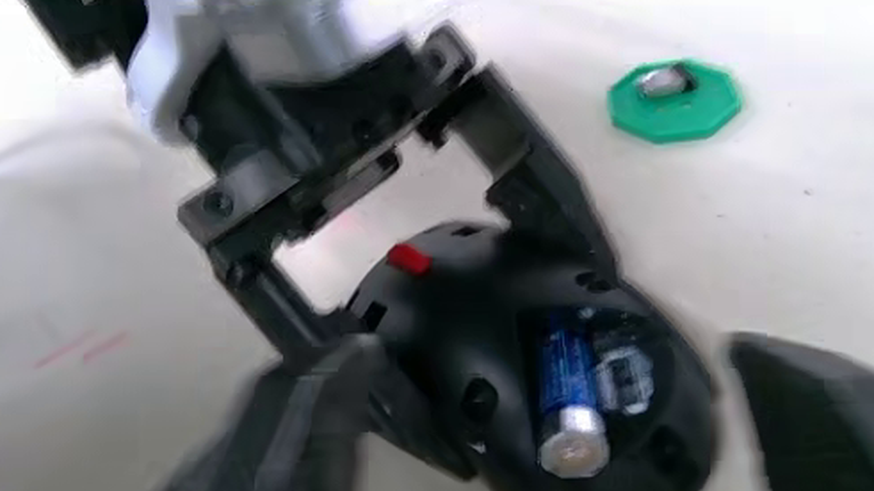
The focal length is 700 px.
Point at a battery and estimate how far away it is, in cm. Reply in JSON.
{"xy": [575, 447], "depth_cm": 14.3}
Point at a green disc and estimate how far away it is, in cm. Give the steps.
Pixel: (689, 114)
Edge pixels: (609, 109), (740, 92)
Apparent span = √((740 - 609)² + (109 - 92)²) = 132 px
Real span ≈ 4.5 cm
Distance = focal length × real span / apparent span = 700 × 4.5 / 132 = 23.9 cm
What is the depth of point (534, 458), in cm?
14.8
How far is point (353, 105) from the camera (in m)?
0.144
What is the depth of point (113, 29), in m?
0.144
